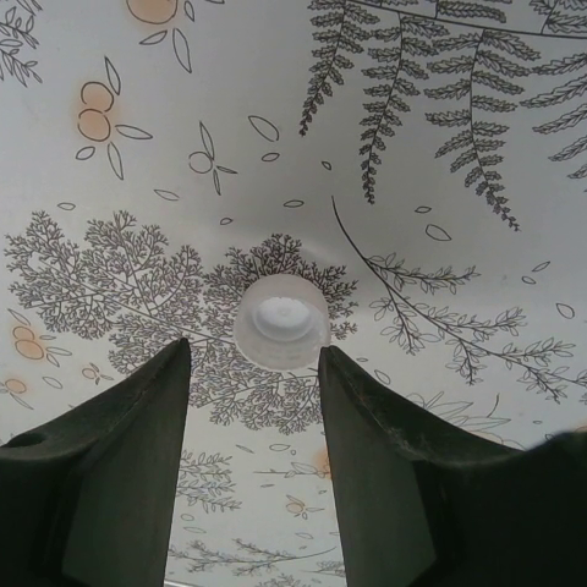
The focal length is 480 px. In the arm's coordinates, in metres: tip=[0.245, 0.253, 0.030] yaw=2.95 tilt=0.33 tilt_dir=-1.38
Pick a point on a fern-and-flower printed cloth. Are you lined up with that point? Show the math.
Fern-and-flower printed cloth: at (89, 171)
Spot straight below the gripper: (259, 326)
Gap right in the picture ≈ -0.051 m
Gap up in the picture ≈ 0.050 m
Picture right, in the arm's axes = (cos(yaw), sin(yaw)) = (cos(2.95), sin(2.95)) = (-0.982, 0.190)
Picture up, in the arm's axes = (-sin(yaw), cos(yaw)) = (-0.190, -0.982)
Move = gap right · picture right + gap up · picture up = -0.051 · (-0.982, 0.190) + 0.050 · (-0.190, -0.982) = (0.041, -0.059) m
Goal = tip + move = (0.245, 0.253) + (0.041, -0.059) = (0.286, 0.194) m
Length of the move = √(0.041² + (-0.059)²) = 0.072 m
Lined up (within 0.02 m)? 0.072 ≥ 0.02, so no
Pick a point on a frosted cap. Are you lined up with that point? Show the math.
Frosted cap: at (283, 323)
Spot straight below the gripper: (259, 326)
Gap right in the picture ≈ 0.008 m
Gap up in the picture ≈ 0.001 m
Picture right, in the arm's axes = (cos(yaw), sin(yaw)) = (cos(2.95), sin(2.95)) = (-0.982, 0.190)
Picture up, in the arm's axes = (-sin(yaw), cos(yaw)) = (-0.190, -0.982)
Move = gap right · picture right + gap up · picture up = 0.008 · (-0.982, 0.190) + 0.001 · (-0.190, -0.982) = (-0.008, 0.001) m
Goal = tip + move = (0.245, 0.253) + (-0.008, 0.001) = (0.237, 0.254) m
Length of the move = √((-0.008)² + 0.001²) = 0.008 m
Lined up (within 0.02 m)? 0.008 < 0.02, so yes
